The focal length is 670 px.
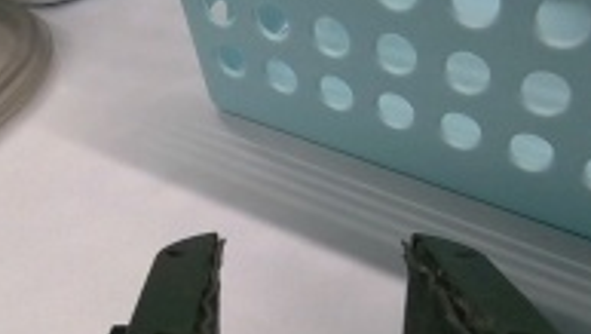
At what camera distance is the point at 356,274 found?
147 mm

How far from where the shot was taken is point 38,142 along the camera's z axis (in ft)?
0.620

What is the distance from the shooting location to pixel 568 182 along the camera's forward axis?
13.7 cm

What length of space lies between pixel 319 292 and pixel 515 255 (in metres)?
0.043

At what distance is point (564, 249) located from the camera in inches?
5.73

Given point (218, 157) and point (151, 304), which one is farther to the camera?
point (218, 157)

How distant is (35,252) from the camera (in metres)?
0.160

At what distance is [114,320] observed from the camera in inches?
5.66

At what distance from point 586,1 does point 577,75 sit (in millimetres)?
14

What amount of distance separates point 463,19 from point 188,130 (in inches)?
3.43

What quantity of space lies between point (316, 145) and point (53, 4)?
4.85 inches

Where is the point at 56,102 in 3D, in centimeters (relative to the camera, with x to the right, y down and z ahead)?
(-7.2, -1.9, 20.1)

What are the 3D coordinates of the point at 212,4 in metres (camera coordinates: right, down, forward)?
(-0.020, -0.037, 0.159)

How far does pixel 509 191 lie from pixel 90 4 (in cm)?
16.1

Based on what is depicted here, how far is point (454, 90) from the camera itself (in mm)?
137

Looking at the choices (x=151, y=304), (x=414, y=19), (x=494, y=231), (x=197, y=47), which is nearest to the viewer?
(x=151, y=304)

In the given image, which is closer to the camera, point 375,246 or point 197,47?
point 375,246

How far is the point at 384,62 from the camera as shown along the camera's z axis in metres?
0.142

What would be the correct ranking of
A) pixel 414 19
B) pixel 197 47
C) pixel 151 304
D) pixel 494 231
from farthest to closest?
1. pixel 197 47
2. pixel 494 231
3. pixel 414 19
4. pixel 151 304

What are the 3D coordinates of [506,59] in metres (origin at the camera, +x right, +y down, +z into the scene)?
(0.038, -0.019, 0.126)

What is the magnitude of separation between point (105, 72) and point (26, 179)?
0.153 feet

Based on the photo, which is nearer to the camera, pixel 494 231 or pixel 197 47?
pixel 494 231

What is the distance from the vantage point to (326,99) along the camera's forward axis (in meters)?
0.160
